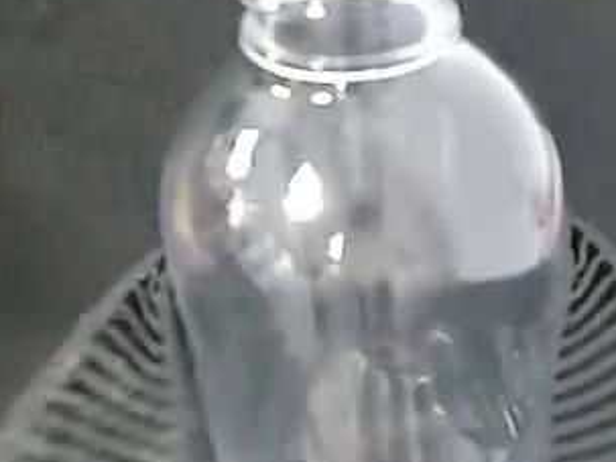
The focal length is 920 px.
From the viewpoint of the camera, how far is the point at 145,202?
0.210 metres

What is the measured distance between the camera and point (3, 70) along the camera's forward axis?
0.211m

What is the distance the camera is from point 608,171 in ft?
0.742

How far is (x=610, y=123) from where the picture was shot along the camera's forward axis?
229 mm

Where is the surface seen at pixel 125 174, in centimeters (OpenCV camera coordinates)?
(-4.0, -1.3, 21.0)

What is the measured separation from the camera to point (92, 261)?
0.676 feet

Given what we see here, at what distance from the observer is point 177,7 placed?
0.219 metres

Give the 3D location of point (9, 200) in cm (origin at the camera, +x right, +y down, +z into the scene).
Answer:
(-6.3, -0.7, 20.6)

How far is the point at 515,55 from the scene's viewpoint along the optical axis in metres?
0.230

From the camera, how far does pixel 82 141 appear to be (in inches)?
8.29

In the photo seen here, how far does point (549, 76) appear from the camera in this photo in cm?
23.0

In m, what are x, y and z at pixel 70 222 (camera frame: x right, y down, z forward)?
(-0.050, -0.002, 0.207)
